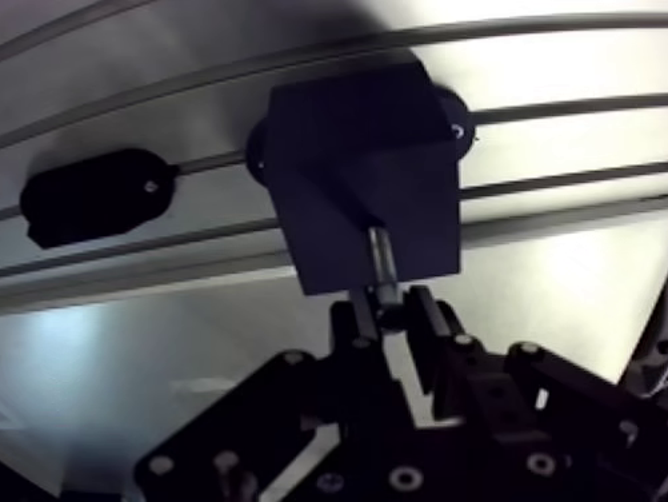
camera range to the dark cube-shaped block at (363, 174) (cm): 19.4
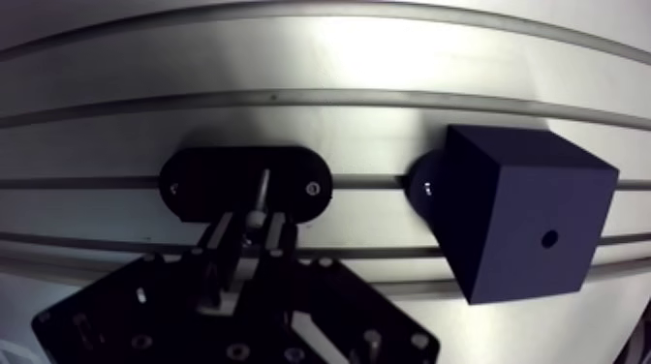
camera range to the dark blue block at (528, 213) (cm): 14.9
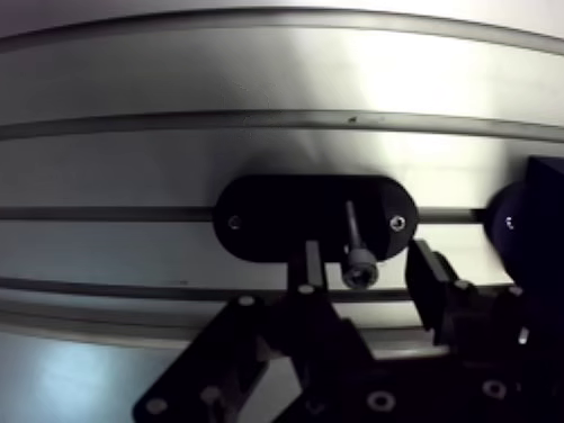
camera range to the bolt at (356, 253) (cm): 17.7
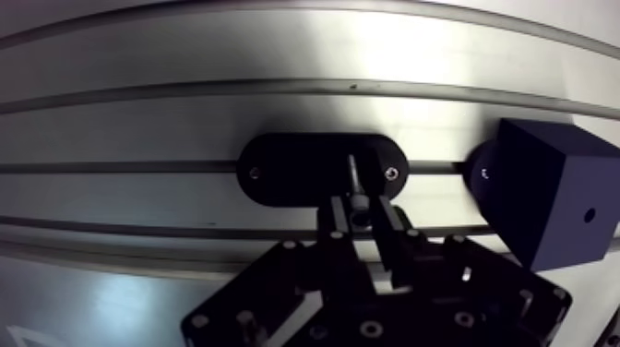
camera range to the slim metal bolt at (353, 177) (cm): 19.0
